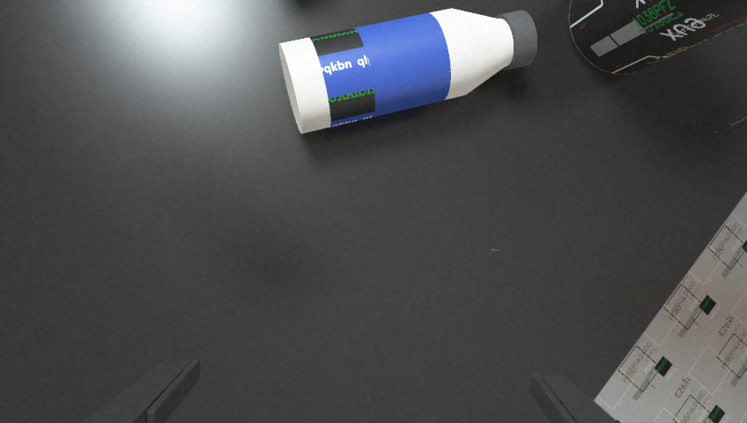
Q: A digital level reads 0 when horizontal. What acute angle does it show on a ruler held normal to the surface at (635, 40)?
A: About 0°.
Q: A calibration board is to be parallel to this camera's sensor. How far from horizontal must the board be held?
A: About 10°.
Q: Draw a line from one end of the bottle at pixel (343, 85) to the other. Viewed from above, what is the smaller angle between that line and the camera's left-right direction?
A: About 15°.
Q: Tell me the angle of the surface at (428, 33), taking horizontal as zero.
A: About 18°.
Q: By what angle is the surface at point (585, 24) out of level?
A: About 90°.
